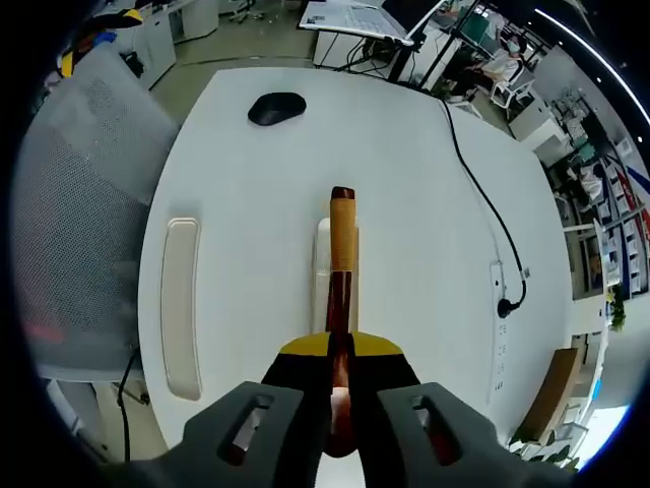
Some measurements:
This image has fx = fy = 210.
* **the brown wooden utensil at <341, 244> depth (cm):** 12.7
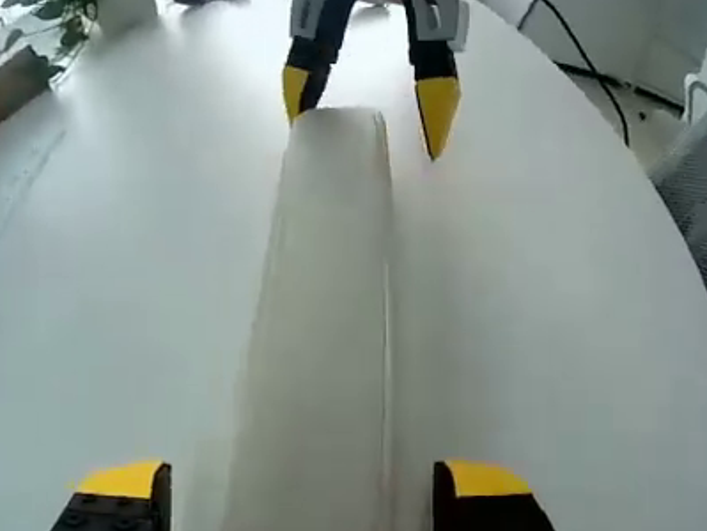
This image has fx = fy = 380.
* **the long cream fabric cutlery case at <326, 342> depth (cm):** 13.4
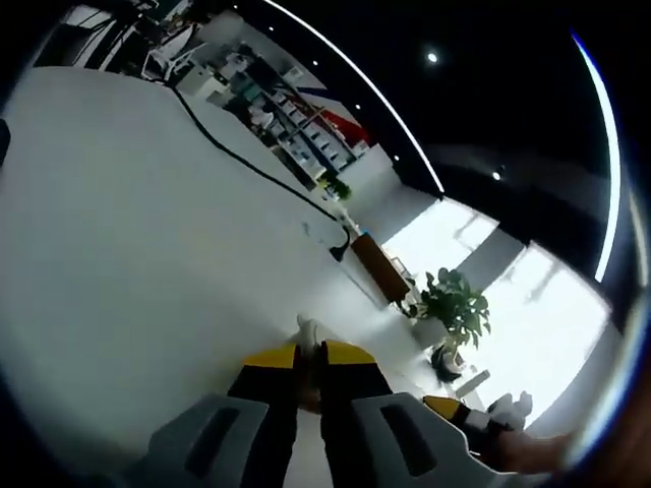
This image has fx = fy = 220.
* **the white table at <132, 254> depth (cm):** 8.3
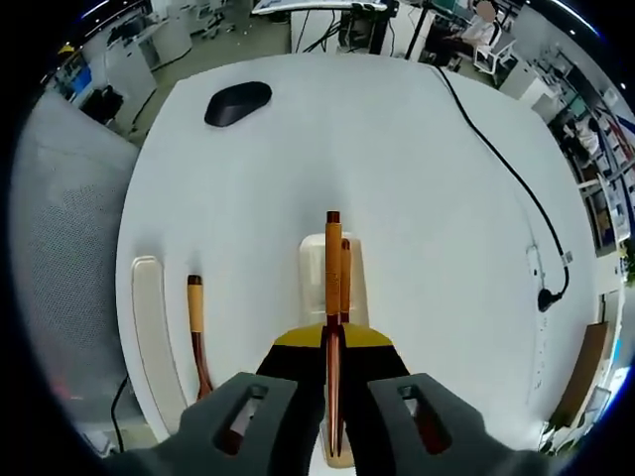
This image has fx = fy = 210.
* **the spot at pixel <361, 213> depth (cm):** 20.7
